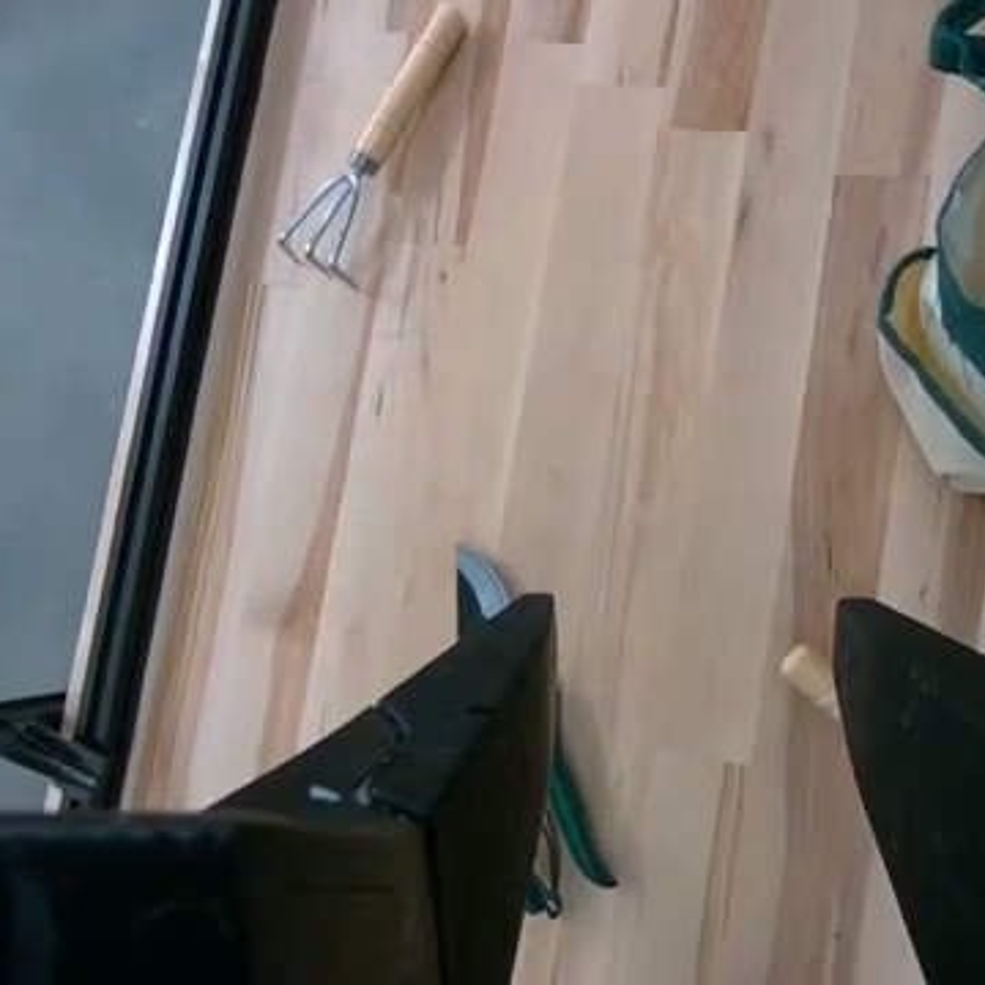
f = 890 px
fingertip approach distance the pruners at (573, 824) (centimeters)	23.1
